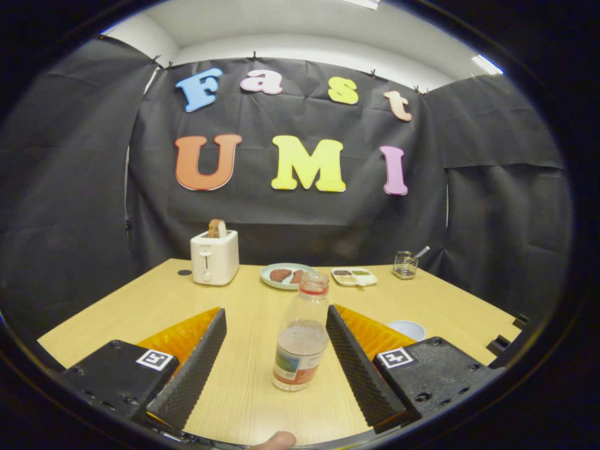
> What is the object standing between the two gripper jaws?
A clear plastic bottle
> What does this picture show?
A fisheye view of a gripper with two jaws over a wooden table holding a bottle, a toaster and some dishes, with colourful letters on a black curtain behind.
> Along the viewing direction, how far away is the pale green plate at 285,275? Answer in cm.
approximately 66.0 cm
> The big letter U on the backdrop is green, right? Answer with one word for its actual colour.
Orange
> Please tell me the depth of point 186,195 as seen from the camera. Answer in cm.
approximately 76.6 cm
